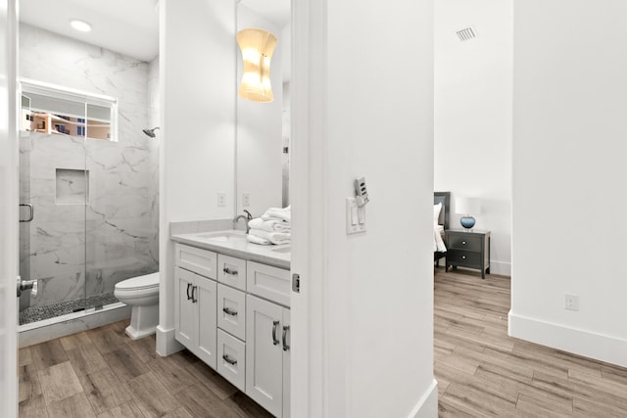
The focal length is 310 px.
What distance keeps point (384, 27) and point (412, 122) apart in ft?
1.34

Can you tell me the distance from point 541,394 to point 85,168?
159 inches

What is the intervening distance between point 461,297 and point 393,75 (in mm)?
2934

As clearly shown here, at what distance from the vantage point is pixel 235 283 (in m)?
1.70

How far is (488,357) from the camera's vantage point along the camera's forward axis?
6.96ft

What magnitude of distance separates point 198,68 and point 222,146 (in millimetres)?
619

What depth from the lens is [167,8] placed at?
7.20 feet

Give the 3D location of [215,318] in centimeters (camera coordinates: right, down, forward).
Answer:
(-59, 66, 185)

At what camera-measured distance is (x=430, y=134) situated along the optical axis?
61.7 inches

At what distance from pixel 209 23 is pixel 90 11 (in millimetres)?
1234

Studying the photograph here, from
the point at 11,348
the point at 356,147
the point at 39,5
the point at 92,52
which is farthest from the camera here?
the point at 92,52

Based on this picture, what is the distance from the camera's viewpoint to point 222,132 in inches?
102

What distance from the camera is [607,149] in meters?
2.04

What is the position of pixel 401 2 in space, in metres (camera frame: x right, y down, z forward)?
(0.37, -0.86, 1.29)

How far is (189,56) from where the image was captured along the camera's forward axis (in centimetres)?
235

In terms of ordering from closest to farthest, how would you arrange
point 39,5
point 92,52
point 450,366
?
point 450,366 → point 39,5 → point 92,52

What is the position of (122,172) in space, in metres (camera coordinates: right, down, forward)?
(-2.06, -0.39, 3.33)

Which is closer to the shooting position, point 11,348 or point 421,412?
point 11,348

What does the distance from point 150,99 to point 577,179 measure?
13.6 feet

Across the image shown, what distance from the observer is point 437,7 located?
10.8 feet

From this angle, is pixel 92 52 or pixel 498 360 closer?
pixel 498 360

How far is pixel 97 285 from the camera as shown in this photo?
307cm

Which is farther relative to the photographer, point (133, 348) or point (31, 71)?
point (31, 71)
